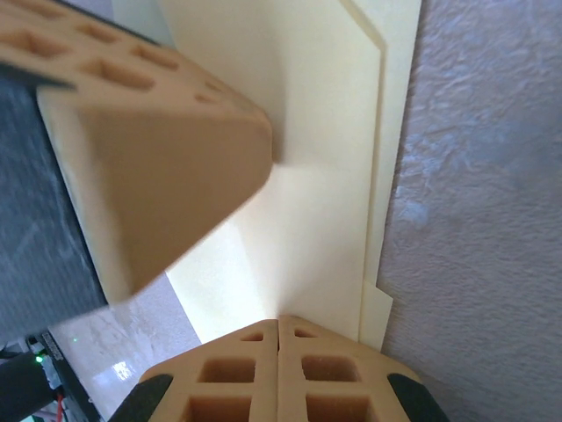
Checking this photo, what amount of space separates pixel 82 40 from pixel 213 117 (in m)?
0.03

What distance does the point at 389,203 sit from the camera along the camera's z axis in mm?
63

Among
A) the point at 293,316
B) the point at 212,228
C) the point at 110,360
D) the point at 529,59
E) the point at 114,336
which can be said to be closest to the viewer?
the point at 529,59

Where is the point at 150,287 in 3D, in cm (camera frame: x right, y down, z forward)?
(-5.6, 3.4, 15.0)

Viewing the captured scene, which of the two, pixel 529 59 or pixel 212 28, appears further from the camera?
pixel 212 28

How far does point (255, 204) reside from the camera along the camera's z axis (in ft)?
0.28

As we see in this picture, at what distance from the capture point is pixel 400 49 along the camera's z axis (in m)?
0.05

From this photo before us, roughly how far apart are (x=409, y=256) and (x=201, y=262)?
0.233 ft

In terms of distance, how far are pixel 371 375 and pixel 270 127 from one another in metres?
0.05

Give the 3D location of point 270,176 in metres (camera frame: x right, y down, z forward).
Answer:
(-0.002, -0.007, 0.079)

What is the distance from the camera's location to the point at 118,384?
24.3 cm

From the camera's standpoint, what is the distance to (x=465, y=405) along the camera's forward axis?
0.210 feet

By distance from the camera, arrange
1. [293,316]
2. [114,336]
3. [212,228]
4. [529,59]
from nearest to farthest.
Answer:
[529,59], [212,228], [293,316], [114,336]

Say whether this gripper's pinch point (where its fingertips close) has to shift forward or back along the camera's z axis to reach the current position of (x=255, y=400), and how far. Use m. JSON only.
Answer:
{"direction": "back", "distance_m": 0.037}

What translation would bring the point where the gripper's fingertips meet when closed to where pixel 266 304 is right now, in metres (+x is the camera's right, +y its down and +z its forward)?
(-0.004, -0.007, 0.003)

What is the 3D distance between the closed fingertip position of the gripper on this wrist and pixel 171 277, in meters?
0.06

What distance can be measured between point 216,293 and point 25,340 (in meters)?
0.41

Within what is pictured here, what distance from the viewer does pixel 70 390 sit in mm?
349

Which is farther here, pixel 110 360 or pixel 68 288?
pixel 110 360

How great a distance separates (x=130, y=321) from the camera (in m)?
0.18

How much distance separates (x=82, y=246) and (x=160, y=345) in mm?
133

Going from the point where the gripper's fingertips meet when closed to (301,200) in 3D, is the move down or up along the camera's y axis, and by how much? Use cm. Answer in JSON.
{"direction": "up", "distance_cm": 3.6}

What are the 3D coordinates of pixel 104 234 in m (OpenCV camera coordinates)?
(-0.024, 0.004, 0.048)

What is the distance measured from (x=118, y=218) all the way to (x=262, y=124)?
0.103ft

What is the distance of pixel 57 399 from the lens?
369 mm

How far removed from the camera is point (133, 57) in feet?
0.22

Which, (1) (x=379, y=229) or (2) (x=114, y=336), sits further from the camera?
(2) (x=114, y=336)
